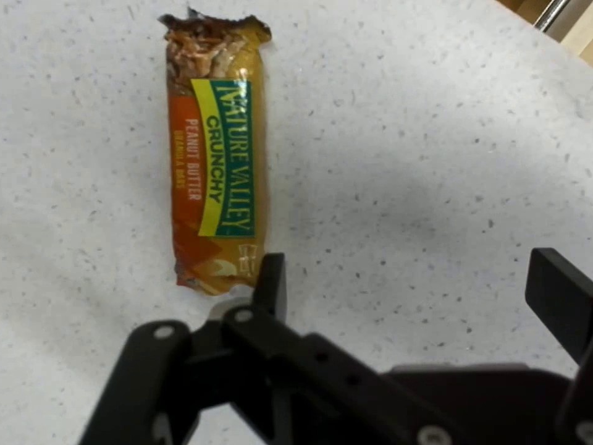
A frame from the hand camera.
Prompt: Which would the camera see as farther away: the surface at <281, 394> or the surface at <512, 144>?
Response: The surface at <512, 144>.

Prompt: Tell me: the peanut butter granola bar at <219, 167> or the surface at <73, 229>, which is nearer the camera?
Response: The peanut butter granola bar at <219, 167>.

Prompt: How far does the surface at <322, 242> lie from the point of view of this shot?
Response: 215 mm.

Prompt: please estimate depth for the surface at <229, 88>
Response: 186 mm.

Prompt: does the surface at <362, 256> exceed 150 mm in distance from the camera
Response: Yes.

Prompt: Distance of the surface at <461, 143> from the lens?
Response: 191 mm.

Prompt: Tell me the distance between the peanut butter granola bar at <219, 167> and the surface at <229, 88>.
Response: 33 mm.

